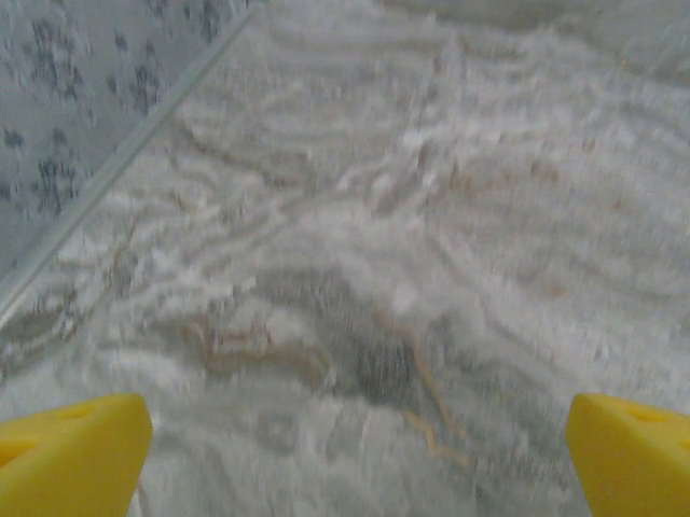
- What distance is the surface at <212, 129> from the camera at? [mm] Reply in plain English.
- From the viewpoint of this photo, the surface at <212, 129> is 264 mm away.
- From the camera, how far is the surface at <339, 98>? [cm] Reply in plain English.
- Measured from the camera, the surface at <339, 98> is 27.2 cm away.
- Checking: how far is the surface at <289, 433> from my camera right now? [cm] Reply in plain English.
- The surface at <289, 433> is at a depth of 15.9 cm.
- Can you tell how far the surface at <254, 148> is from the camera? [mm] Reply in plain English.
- In camera coordinates, the surface at <254, 148> has a depth of 252 mm.
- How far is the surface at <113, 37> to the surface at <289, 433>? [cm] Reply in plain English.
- The 3D distance between the surface at <113, 37> and the surface at <289, 433> comes to 31.4 cm.
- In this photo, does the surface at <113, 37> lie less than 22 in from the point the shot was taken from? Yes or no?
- yes
